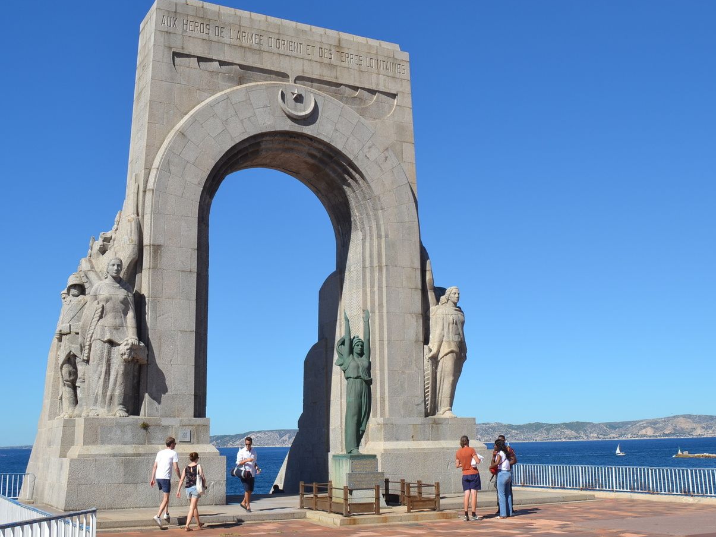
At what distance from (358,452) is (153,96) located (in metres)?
9.20

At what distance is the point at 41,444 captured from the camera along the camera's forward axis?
19.8 m

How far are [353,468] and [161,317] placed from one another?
5555 millimetres

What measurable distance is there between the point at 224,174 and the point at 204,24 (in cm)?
358

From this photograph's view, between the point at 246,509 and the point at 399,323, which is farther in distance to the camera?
the point at 399,323

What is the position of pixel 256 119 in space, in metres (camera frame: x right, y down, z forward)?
(-2.36, -3.48, 20.30)

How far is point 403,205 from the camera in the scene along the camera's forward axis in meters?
21.9

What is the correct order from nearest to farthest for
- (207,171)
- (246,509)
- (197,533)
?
(197,533)
(246,509)
(207,171)

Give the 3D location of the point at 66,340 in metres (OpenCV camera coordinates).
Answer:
(-6.14, 1.50, 18.48)

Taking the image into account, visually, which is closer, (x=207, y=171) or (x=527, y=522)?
(x=527, y=522)

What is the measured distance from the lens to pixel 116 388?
1764 cm

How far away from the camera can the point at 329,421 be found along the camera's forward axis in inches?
889

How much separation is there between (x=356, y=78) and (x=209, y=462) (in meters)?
10.3

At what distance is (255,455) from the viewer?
1794 cm

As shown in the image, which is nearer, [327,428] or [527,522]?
[527,522]

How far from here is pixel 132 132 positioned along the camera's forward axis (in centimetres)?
2074

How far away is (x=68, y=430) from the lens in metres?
17.6

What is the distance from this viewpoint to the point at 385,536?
43.9ft

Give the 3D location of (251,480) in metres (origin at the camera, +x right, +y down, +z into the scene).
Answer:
(-2.04, 4.04, 16.69)

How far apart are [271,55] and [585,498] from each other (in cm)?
1267

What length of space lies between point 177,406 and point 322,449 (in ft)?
18.3

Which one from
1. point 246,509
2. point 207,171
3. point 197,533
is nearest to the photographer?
point 197,533

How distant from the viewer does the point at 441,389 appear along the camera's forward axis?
2106cm
